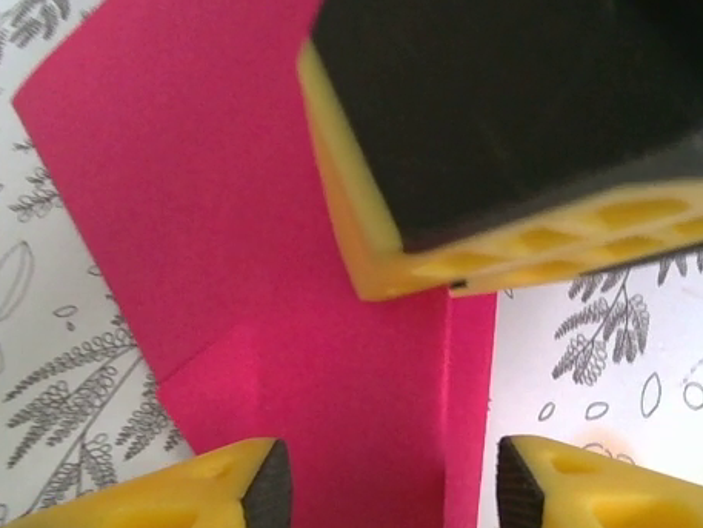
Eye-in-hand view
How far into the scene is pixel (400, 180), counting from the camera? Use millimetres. 64 mm
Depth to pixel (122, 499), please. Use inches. 2.9 in
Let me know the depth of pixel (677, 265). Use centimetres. 15.7 cm
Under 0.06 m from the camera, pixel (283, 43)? No
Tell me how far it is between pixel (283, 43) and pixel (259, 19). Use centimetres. 1.0 cm
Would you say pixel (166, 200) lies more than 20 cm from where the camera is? No
